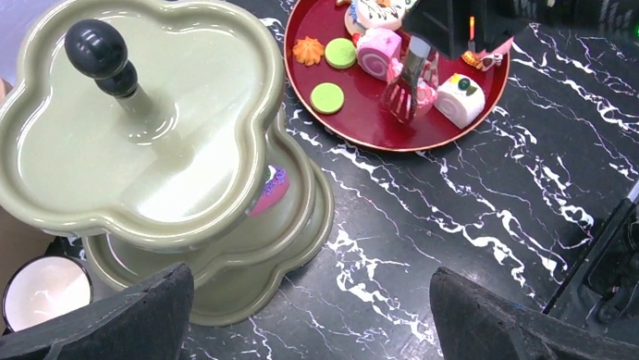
Q1. Current distance from fingertips to the black knob near (96,48)?
A1. 0.159 metres.

